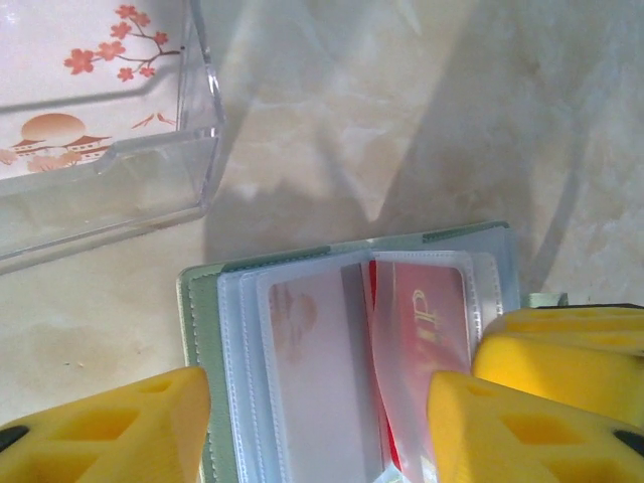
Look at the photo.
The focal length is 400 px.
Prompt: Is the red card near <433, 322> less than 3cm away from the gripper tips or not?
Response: no

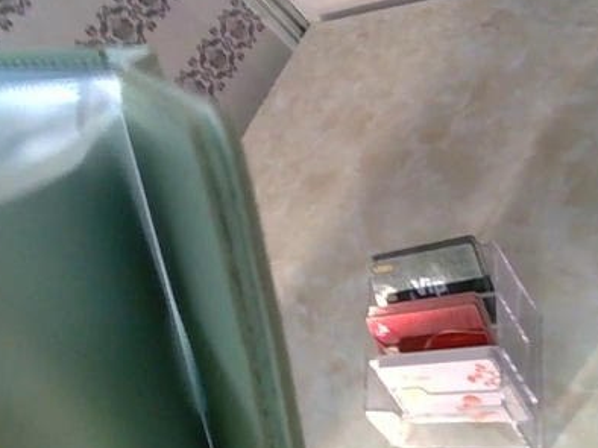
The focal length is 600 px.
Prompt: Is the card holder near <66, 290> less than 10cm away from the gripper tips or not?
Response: yes

